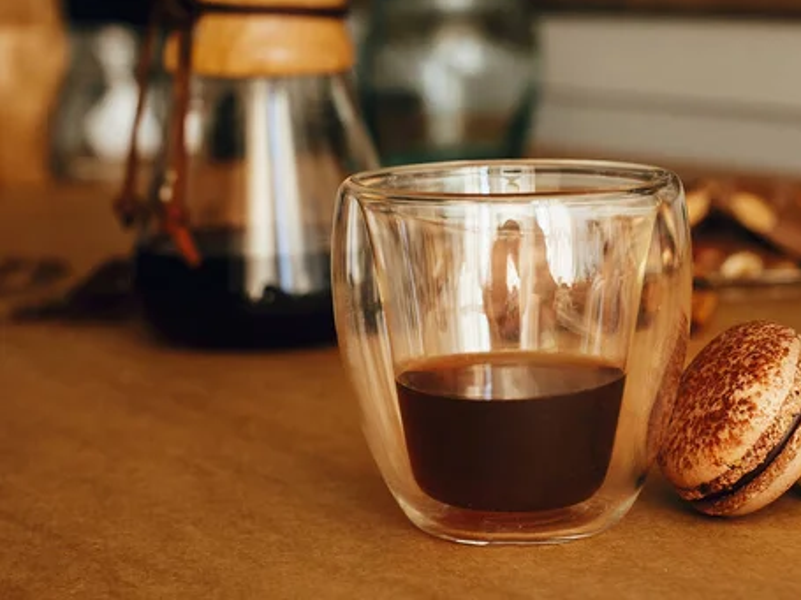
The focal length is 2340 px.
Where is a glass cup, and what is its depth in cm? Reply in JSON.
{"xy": [513, 336], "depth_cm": 58.7}
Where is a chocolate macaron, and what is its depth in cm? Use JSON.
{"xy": [747, 419], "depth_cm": 58.0}
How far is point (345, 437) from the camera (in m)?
0.689
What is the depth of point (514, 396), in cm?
57.9
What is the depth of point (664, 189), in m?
0.593
